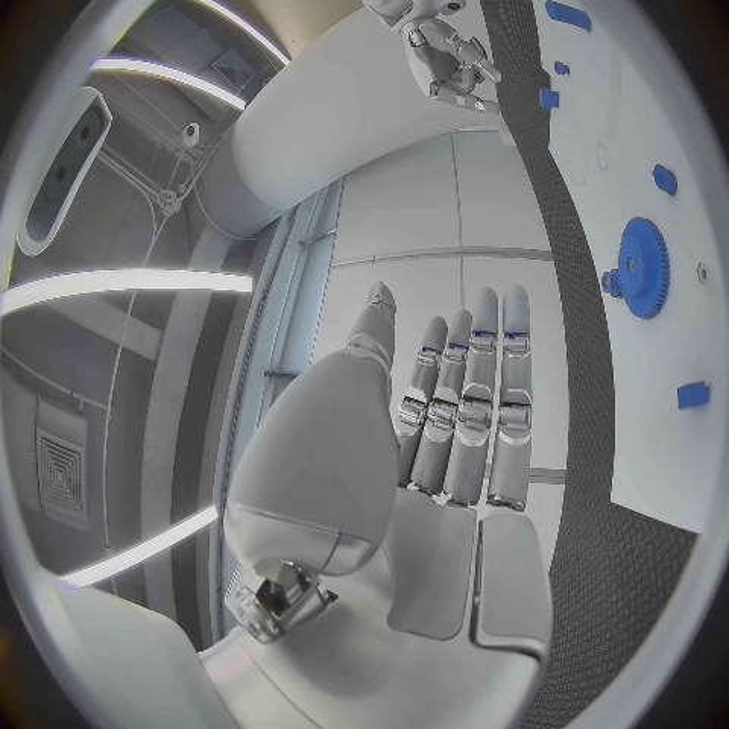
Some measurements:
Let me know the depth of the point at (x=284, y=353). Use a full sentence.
By my estimate, the point at (x=284, y=353) is 63.8 in from the camera.
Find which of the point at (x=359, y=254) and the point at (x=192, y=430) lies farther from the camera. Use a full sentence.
Of the point at (x=359, y=254) and the point at (x=192, y=430), the one with the larger depth is the point at (x=192, y=430).
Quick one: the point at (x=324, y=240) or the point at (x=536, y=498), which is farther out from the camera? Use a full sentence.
Of the two, the point at (x=536, y=498) and the point at (x=324, y=240), the farther is the point at (x=324, y=240).
